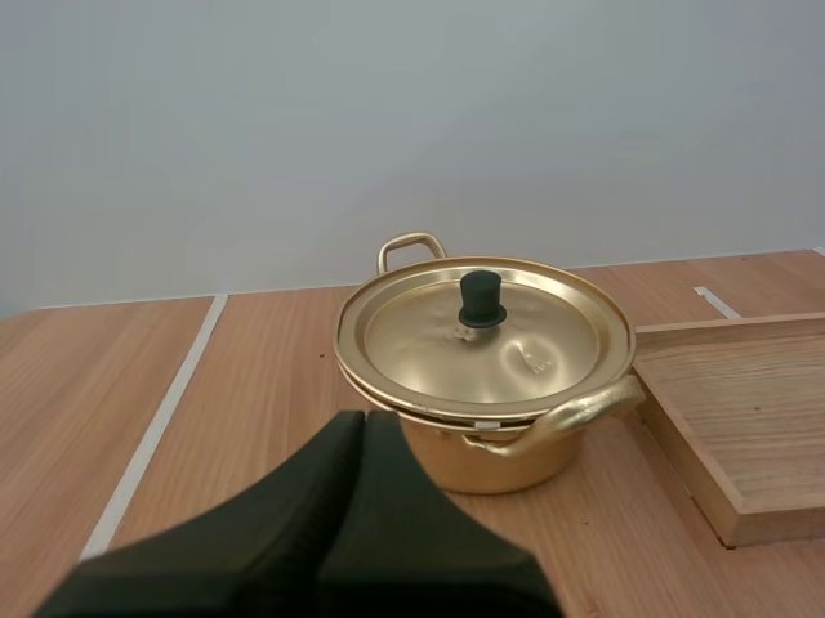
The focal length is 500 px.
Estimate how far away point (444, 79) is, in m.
0.41
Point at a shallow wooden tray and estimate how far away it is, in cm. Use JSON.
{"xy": [735, 408], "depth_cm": 31.0}
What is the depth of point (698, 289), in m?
0.46
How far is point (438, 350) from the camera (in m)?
0.27
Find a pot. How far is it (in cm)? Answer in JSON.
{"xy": [496, 354], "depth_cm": 26.1}
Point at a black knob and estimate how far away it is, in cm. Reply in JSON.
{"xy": [482, 312], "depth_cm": 27.8}
